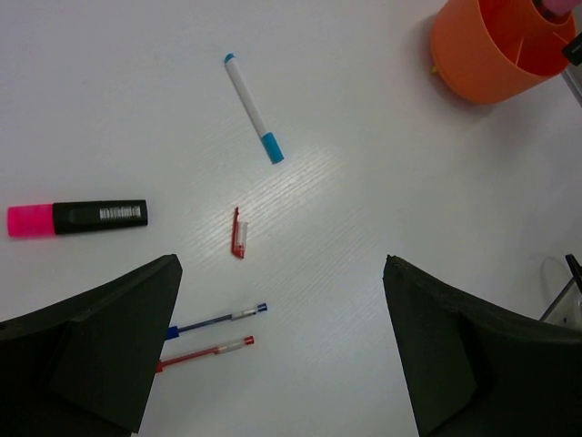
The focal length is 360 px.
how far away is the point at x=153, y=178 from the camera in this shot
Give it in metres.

From the viewpoint of this photo, the point at x=153, y=178 is 0.334 metres away.

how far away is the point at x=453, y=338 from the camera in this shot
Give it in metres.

From the viewpoint of this photo, the point at x=453, y=338 is 0.084 metres away.

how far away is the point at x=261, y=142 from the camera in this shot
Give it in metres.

From the viewpoint of this photo, the point at x=261, y=142 is 0.373 metres away.

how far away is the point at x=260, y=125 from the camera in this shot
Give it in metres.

From the viewpoint of this photo, the point at x=260, y=125 is 0.371 metres away.

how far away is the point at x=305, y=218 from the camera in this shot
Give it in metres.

From the viewpoint of this photo, the point at x=305, y=218 is 0.376 metres away.

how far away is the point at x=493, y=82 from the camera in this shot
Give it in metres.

From the viewpoint of this photo, the point at x=493, y=82 is 0.408 metres away.

